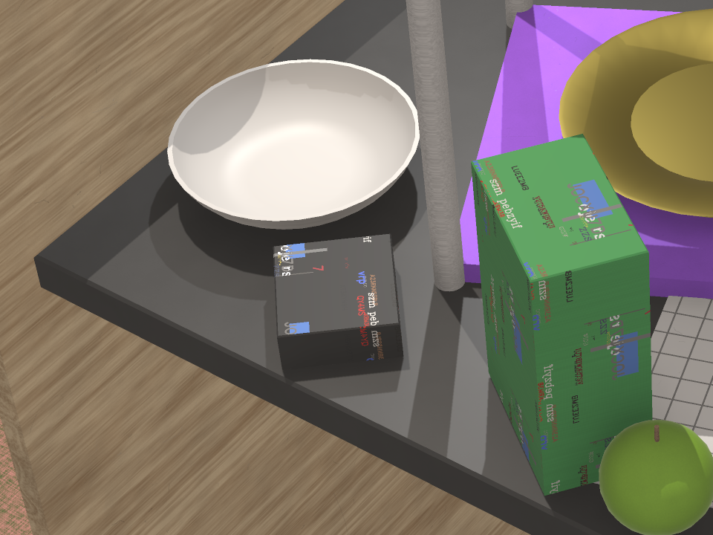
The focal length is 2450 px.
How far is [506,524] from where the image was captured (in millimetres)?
2284

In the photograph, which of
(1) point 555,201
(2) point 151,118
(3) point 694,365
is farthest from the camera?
(2) point 151,118

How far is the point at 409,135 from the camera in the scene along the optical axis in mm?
1512

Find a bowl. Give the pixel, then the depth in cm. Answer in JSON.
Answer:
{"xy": [294, 143], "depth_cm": 155.3}

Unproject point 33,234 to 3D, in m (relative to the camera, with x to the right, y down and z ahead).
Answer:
(-0.207, -0.021, 1.569)

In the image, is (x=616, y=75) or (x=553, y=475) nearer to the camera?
(x=553, y=475)

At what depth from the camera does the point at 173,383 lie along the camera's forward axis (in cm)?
175.8

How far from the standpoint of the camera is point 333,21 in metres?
1.653

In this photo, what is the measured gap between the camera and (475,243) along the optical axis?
1.450 meters

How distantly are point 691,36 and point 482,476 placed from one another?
37.7 cm

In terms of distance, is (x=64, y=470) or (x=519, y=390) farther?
(x=64, y=470)

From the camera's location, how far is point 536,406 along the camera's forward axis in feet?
4.176

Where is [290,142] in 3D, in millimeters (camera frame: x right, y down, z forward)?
(-42, -79, 1554)

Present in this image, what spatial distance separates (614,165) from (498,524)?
85.4 cm

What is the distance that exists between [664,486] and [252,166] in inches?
16.02

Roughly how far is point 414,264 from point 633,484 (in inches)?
10.35

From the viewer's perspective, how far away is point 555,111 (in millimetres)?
1535

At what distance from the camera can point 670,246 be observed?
1.432 meters
